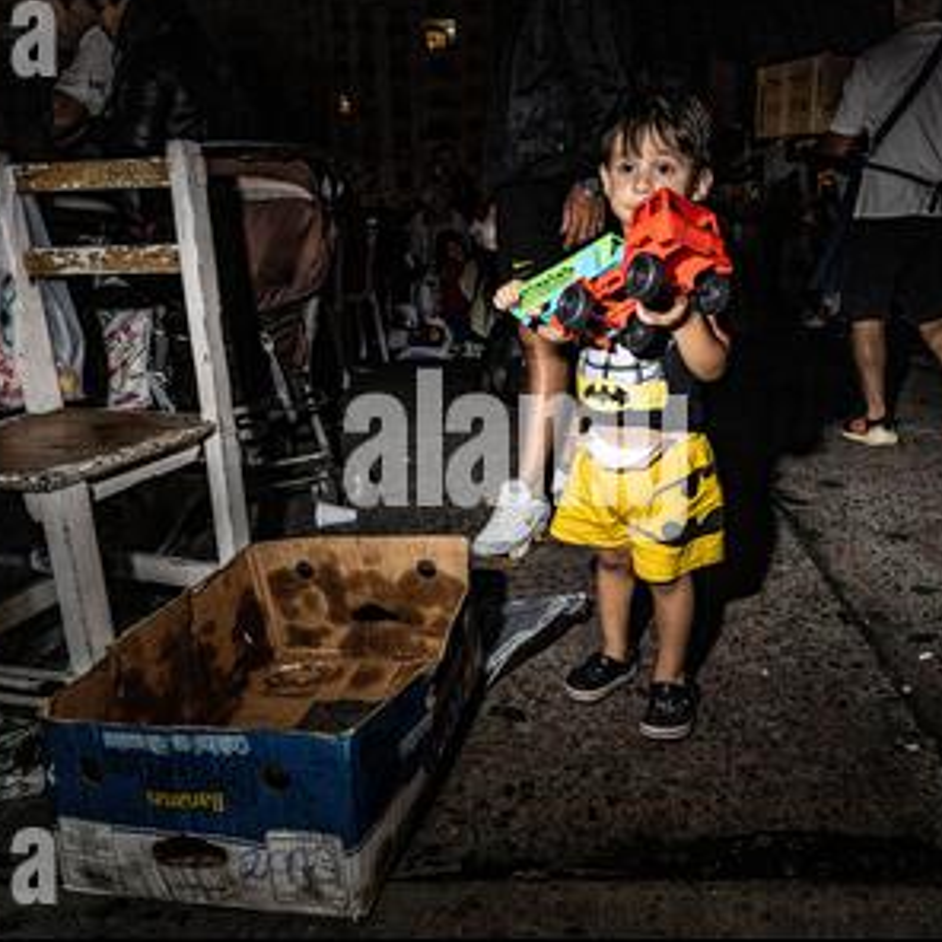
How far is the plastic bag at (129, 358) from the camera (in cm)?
259.8
